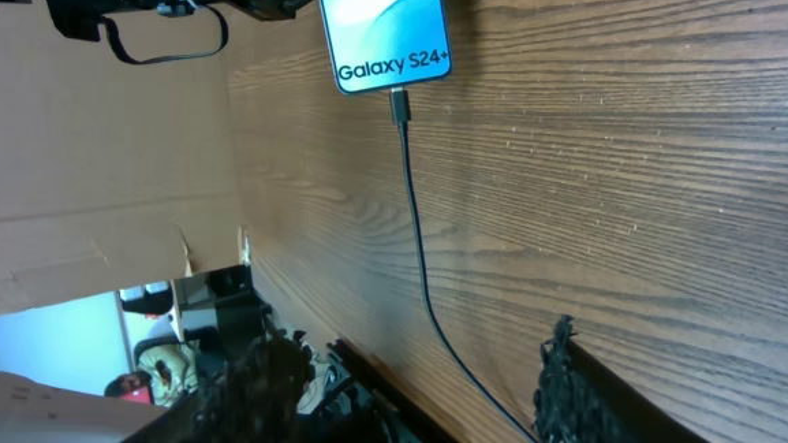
Along the gripper's pointing direction, how far is the fingertip plane from the phone (millimeters)? No need to be exact. Format: JSON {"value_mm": 222}
For the gripper to line up with the phone, what vertical move in the gripper frame is needed (millimeters)? No need to be exact. Format: JSON Use signs: + is up. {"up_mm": 60}
